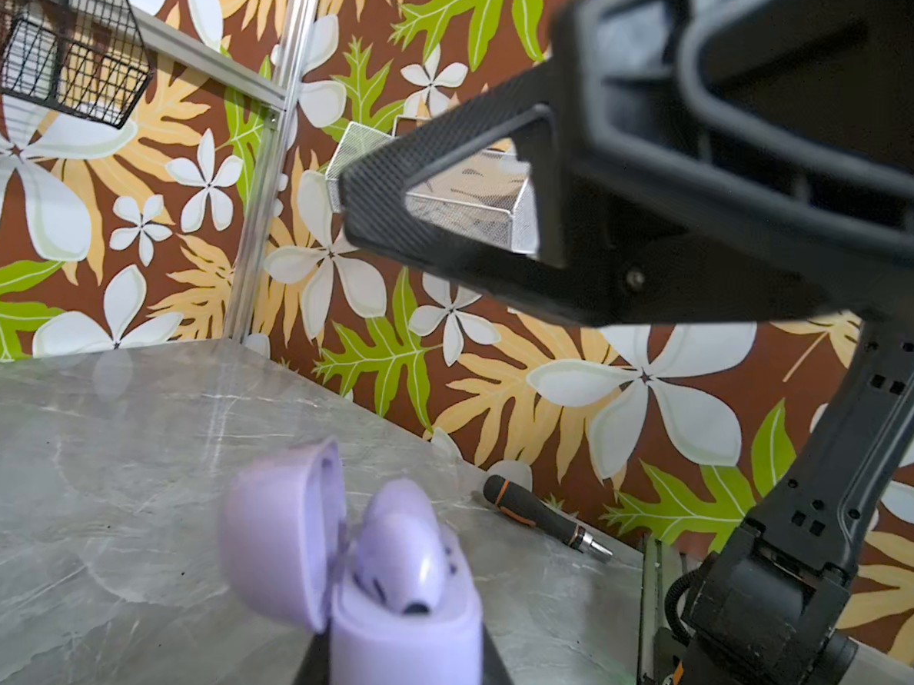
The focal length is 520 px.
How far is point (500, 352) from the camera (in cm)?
74.6
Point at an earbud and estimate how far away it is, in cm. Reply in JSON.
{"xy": [403, 566], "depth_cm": 6.8}
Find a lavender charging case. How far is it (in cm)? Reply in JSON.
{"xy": [403, 663], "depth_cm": 6.2}
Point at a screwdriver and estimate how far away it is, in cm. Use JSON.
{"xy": [520, 506], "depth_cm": 60.7}
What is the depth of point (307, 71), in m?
0.860
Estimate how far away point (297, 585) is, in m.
0.070
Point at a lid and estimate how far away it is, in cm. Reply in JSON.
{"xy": [280, 525], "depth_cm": 7.1}
